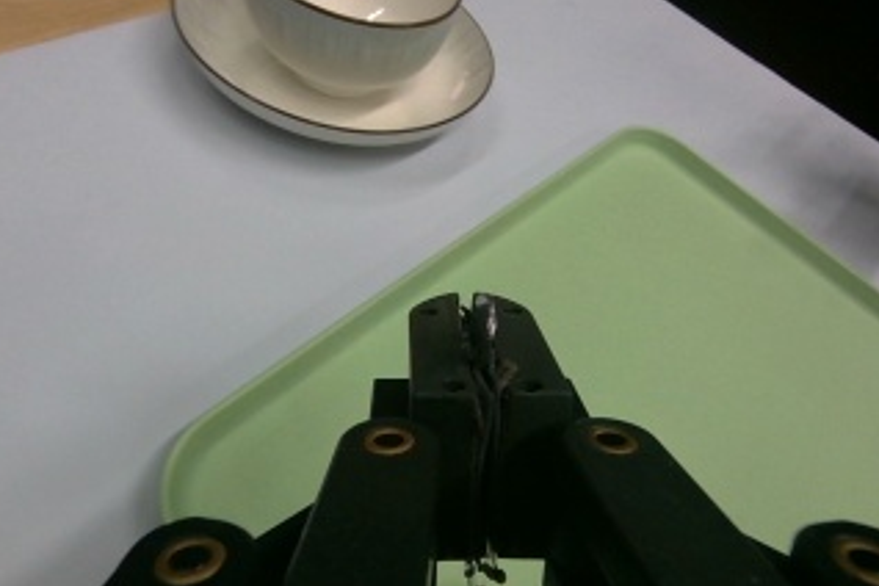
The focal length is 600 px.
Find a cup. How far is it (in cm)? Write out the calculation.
Pixel: (355, 42)
Edge pixels: (266, 45), (440, 45)
Apparent span = 440 - 266 = 174 px
Actual span ≈ 8.8 cm
Depth = focal length × actual span / apparent span = 600 × 8.8 / 174 = 30.3 cm
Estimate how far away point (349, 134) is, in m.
0.294
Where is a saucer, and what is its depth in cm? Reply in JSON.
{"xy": [228, 48], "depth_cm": 33.3}
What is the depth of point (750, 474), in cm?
27.6
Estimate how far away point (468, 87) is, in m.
0.346
